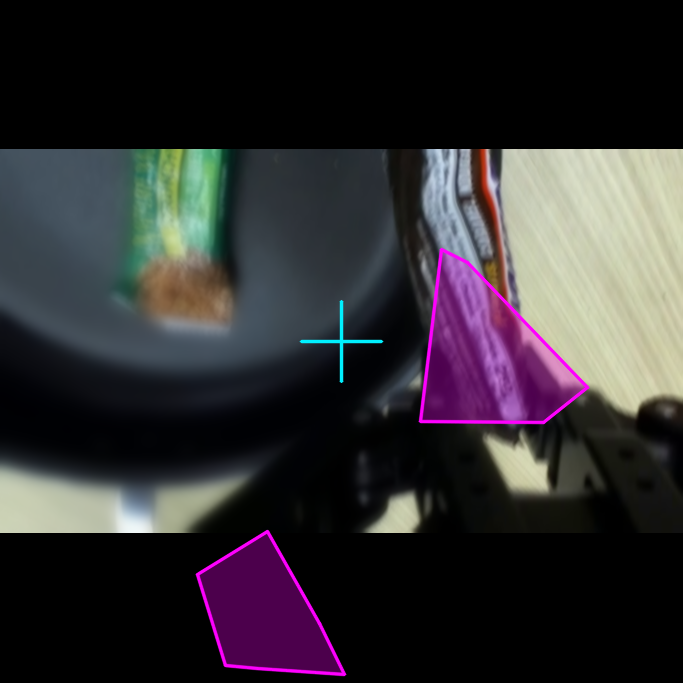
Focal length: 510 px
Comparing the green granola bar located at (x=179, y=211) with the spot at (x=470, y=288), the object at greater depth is the green granola bar located at (x=179, y=211).
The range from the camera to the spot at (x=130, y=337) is 0.277 meters.
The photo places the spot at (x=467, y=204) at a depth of 0.131 meters.
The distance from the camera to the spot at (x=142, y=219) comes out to 0.226 meters.
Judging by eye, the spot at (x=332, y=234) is 0.259 meters from the camera.
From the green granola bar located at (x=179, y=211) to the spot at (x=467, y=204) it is 0.139 meters.
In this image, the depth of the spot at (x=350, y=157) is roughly 0.241 meters.
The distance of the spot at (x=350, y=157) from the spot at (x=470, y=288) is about 0.133 meters.
